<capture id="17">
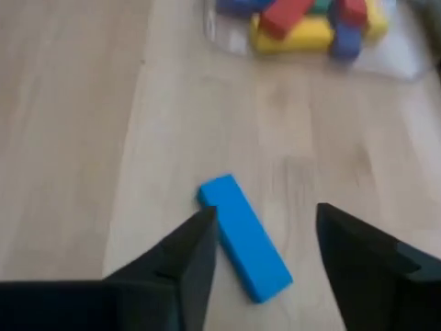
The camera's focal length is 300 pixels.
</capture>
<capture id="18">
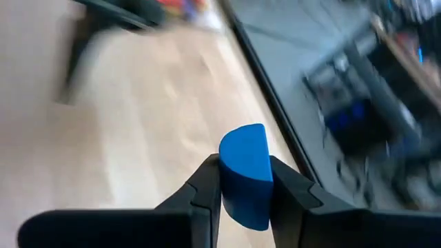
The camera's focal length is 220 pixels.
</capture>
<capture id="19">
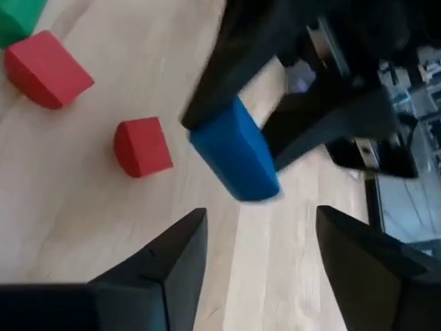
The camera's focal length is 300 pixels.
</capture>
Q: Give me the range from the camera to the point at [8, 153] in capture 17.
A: 184 mm
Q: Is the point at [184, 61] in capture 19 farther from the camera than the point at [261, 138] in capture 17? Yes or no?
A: yes
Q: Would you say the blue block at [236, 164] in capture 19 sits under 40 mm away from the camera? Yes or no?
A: no
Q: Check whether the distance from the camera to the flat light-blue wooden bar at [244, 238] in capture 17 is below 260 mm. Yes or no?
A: yes
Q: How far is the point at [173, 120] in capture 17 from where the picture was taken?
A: 216 mm
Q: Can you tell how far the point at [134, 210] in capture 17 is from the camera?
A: 182 mm
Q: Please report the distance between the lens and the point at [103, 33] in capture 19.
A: 230 mm
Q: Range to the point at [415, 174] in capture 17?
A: 234 mm
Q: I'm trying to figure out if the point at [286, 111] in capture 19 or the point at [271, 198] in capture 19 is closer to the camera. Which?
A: the point at [271, 198] in capture 19
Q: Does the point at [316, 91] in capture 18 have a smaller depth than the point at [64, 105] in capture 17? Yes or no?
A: no
